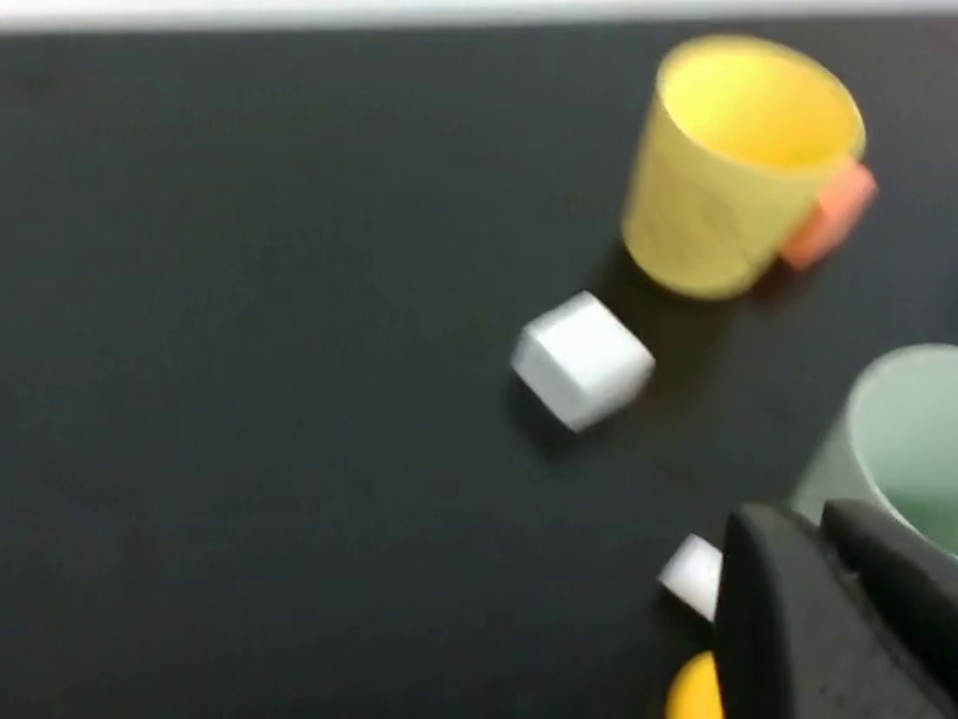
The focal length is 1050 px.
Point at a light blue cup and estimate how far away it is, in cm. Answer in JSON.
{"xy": [891, 450], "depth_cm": 34.6}
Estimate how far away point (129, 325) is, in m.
0.417
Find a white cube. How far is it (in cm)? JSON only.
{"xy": [578, 355], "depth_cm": 39.7}
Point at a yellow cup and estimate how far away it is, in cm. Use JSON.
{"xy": [752, 124], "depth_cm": 43.8}
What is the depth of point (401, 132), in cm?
51.3
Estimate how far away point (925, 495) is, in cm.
35.3
